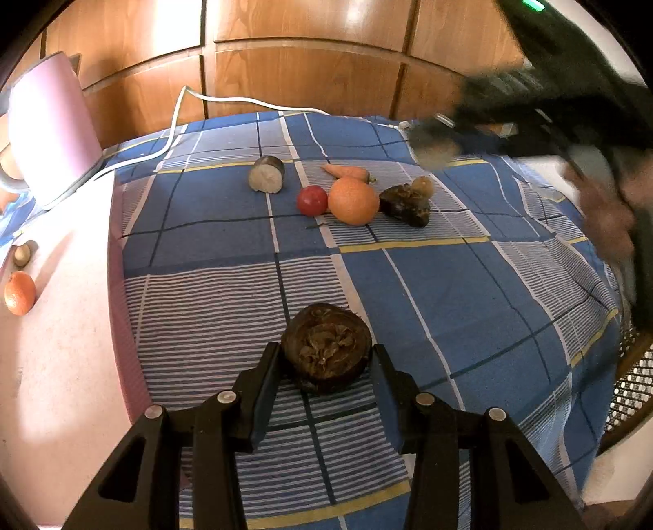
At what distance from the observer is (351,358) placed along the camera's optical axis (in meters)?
0.106

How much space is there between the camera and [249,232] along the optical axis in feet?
0.590

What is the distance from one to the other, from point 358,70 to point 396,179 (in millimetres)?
308

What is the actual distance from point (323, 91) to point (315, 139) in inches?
7.17

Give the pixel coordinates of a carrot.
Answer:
[347,172]

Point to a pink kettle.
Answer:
(53, 131)

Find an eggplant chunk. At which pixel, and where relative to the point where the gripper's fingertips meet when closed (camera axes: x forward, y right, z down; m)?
(267, 174), offset (0.073, -0.050, -0.132)

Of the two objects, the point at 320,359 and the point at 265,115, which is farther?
the point at 265,115

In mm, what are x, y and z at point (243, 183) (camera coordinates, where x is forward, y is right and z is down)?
(223, -79, -98)

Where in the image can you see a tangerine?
(19, 292)

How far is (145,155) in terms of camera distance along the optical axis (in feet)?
0.864

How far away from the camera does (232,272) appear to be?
0.505 feet

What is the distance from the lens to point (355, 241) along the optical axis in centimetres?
18.6

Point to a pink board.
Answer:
[61,326]

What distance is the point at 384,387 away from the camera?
0.275 feet

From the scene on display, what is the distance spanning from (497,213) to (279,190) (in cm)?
26.8

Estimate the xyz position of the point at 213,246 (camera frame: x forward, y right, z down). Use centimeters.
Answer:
(16.6, -8.0, -2.7)

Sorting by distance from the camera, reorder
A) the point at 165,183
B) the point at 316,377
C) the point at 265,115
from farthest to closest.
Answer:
the point at 265,115 > the point at 165,183 > the point at 316,377

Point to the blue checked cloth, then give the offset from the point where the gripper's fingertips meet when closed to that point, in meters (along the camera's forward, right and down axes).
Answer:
(212, 228), offset (0.047, -0.086, -0.078)

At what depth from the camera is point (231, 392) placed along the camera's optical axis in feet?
0.240

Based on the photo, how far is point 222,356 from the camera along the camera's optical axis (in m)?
0.117

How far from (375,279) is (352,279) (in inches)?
0.63
